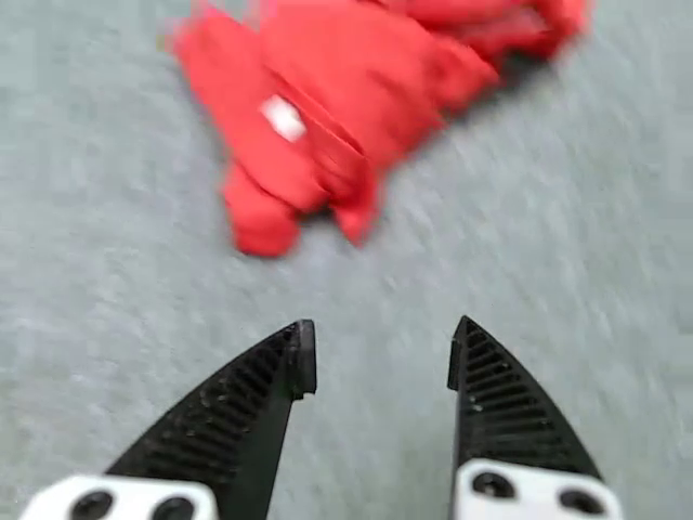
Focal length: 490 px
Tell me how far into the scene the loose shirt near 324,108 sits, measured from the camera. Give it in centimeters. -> 25.0 centimeters
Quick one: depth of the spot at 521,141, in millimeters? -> 309 millimeters
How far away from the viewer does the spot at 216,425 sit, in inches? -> 3.6 inches
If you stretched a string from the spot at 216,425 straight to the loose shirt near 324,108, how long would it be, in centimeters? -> 19.1 centimeters
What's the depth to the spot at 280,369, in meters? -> 0.114 meters
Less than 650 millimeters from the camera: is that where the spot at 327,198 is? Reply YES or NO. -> YES
